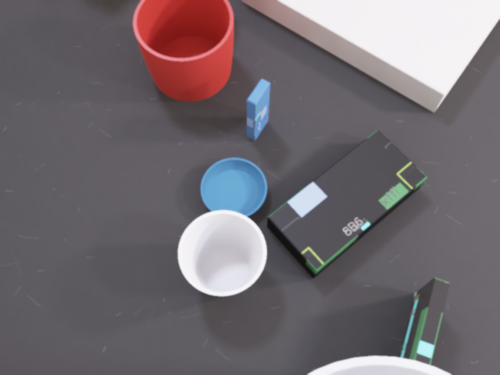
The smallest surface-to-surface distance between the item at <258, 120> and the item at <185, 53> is 4.2 cm.
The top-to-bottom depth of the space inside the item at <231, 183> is 0.9 cm.
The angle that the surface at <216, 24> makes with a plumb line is 4°.
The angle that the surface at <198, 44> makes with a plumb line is 90°.
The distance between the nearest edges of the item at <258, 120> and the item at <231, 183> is 2.5 cm.
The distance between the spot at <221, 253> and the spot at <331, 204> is 9.7 cm.
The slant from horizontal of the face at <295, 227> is 0°.
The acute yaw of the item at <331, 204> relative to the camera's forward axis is 50°.
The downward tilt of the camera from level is 67°.
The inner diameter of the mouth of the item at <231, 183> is 5.2 cm.
